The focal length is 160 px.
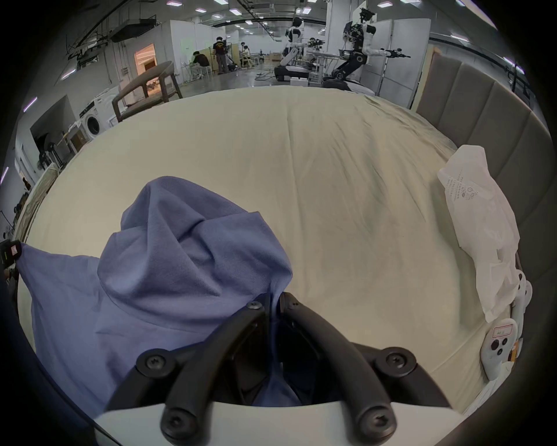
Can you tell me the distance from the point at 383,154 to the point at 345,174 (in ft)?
0.334

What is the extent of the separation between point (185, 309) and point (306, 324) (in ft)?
0.282

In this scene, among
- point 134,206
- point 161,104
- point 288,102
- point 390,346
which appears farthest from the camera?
point 161,104

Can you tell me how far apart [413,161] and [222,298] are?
0.324 metres

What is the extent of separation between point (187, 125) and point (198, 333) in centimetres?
35.1

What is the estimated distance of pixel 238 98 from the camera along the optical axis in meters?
0.351

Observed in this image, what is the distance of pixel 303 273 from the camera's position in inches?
4.52

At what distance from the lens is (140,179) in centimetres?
17.4

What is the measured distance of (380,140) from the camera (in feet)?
0.756

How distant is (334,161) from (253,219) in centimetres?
12.8

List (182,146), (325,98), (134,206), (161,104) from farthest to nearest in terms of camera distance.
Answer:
(161,104), (325,98), (182,146), (134,206)

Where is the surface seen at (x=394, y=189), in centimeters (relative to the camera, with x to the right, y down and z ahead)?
(13.8, -4.0, 16.4)

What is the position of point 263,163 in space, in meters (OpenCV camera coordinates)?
(-0.018, -0.070, 0.182)

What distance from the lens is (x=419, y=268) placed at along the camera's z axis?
112 mm

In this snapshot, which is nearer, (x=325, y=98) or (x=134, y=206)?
(x=134, y=206)

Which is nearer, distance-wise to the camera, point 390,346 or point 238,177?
point 390,346

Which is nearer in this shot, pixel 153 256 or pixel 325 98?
pixel 153 256

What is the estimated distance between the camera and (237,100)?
336 mm

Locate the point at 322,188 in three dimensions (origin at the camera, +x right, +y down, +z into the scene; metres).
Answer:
(0.044, -0.036, 0.161)

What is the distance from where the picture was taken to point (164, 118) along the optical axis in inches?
12.56

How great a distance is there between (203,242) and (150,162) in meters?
0.191

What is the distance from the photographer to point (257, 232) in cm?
12.3

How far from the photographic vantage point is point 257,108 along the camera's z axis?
0.961 feet
